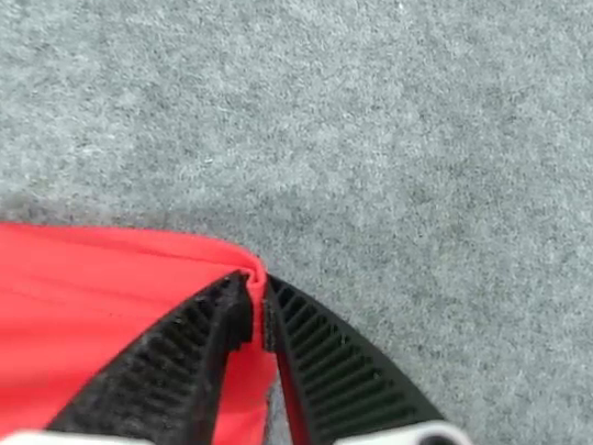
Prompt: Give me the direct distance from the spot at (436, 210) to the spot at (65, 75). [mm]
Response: 136 mm

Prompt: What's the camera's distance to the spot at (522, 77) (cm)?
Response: 20.2 cm

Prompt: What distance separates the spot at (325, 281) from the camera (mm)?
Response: 170 mm

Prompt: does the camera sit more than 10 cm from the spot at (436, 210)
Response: Yes

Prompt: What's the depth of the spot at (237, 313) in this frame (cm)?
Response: 12.3 cm

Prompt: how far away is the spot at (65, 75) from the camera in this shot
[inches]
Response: 6.5 in

